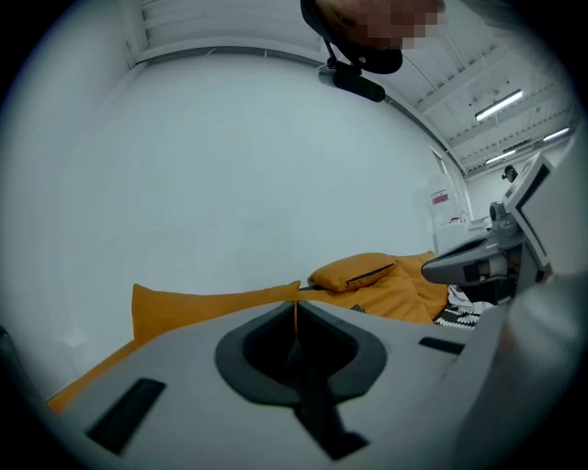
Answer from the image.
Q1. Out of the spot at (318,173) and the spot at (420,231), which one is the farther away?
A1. spot at (420,231)

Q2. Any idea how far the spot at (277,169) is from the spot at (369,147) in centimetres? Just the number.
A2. 76.6

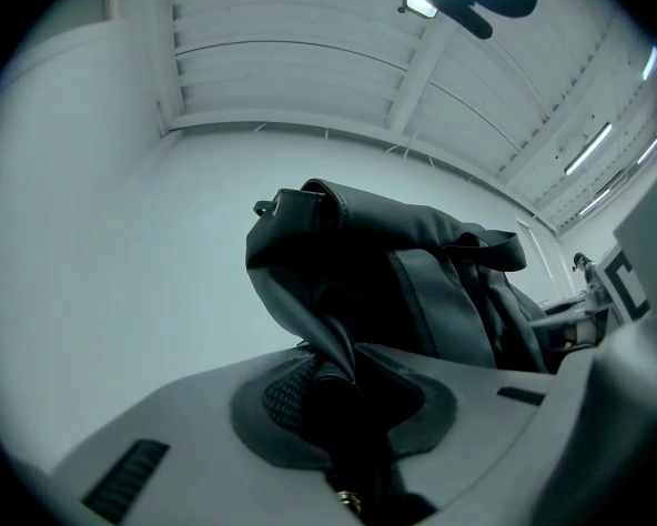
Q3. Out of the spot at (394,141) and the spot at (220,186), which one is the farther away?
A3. spot at (394,141)

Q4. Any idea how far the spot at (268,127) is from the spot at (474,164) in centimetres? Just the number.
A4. 228.0

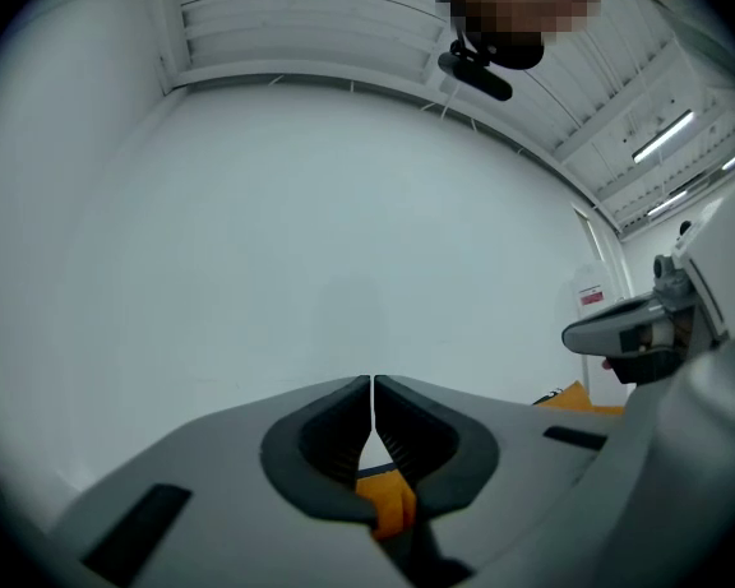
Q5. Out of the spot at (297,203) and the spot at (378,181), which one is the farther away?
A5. spot at (378,181)

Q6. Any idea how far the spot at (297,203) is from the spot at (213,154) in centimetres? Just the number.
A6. 54.8

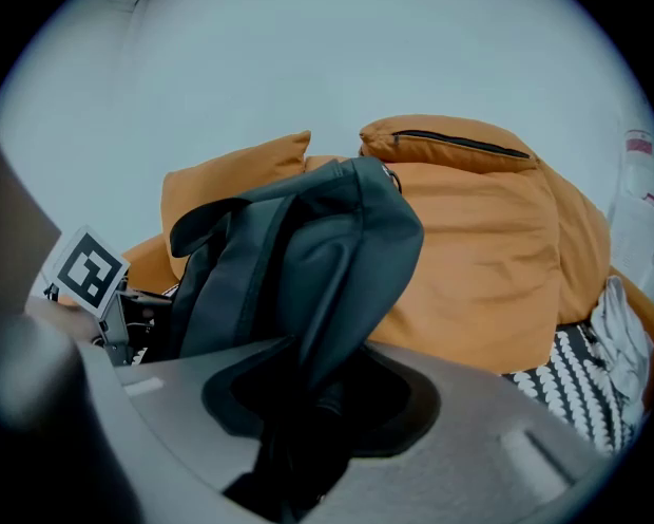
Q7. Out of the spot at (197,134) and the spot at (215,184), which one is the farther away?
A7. spot at (197,134)

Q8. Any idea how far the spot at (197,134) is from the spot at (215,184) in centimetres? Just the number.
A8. 43.7

